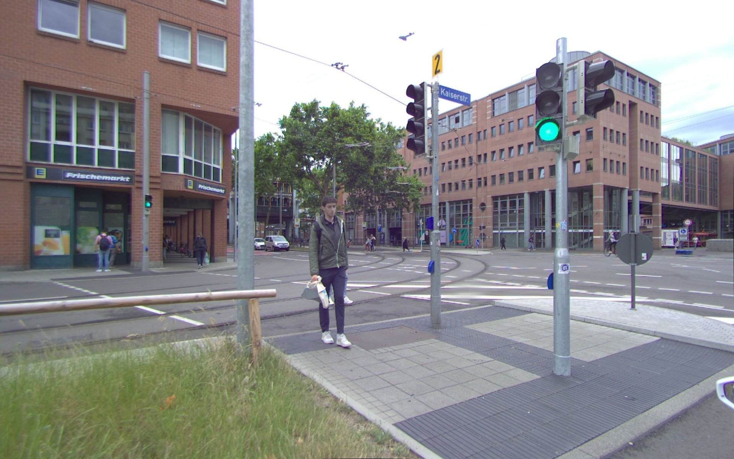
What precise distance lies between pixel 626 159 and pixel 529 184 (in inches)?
445

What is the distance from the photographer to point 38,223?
51.4 ft

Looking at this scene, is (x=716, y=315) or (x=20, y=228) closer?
(x=716, y=315)

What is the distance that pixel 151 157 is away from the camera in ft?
56.3

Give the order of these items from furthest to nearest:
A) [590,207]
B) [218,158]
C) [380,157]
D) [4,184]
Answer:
[380,157]
[590,207]
[218,158]
[4,184]

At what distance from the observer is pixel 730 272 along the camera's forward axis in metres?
14.9

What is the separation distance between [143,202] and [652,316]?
1753 centimetres

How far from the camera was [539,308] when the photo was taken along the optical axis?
7.04 metres

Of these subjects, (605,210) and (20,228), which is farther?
(605,210)

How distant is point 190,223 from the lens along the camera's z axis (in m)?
31.9

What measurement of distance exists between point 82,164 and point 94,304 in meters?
11.6

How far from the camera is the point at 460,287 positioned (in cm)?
1048

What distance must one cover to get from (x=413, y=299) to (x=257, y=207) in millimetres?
68503

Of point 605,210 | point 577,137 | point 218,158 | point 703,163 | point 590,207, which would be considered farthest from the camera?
point 703,163

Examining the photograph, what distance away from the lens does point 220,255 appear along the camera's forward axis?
73.6 ft

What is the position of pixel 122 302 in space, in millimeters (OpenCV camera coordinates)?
(-5367, 1471, 8173)

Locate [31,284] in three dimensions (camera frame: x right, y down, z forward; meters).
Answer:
(-10.34, 1.54, 11.52)

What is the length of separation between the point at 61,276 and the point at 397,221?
2279 inches

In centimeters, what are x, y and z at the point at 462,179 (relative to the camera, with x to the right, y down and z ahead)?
(1353, -730, 5490)

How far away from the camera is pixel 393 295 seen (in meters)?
9.14

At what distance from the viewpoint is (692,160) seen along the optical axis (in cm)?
6837

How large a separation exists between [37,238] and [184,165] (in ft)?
21.4

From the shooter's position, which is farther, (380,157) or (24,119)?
(380,157)
